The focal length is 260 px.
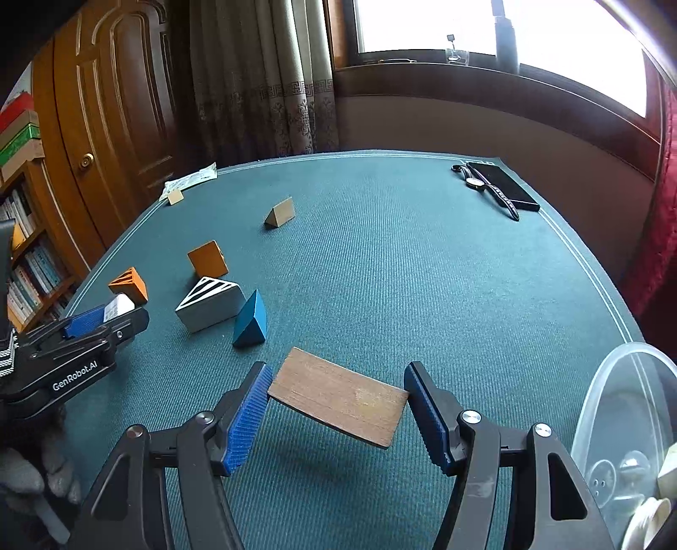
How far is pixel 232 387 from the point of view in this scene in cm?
16.1

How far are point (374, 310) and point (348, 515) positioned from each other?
14.3 centimetres

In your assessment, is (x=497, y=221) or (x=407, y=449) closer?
(x=407, y=449)

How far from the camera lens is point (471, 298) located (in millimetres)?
196

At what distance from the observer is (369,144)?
30.45 inches

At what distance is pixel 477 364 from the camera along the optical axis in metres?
0.156

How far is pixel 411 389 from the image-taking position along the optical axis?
10.3 centimetres

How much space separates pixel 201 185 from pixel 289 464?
54.3 cm

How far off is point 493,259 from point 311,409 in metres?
0.223

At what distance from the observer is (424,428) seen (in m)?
0.084

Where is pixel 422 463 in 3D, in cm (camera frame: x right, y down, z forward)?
(4.5, 9.2, 11.8)

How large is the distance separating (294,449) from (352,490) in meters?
0.041

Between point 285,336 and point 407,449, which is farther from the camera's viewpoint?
point 285,336

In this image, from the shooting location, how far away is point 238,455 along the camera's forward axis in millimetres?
68

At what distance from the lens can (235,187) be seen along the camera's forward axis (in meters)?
0.412

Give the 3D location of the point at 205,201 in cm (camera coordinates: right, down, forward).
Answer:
(-23.8, -16.9, 39.2)

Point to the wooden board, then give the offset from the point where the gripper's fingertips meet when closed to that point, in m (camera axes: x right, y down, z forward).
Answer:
(338, 398), offset (-0.002, 0.006, -0.025)

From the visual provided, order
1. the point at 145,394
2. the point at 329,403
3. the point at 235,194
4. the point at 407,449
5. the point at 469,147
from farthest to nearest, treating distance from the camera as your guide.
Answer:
the point at 469,147
the point at 235,194
the point at 145,394
the point at 407,449
the point at 329,403
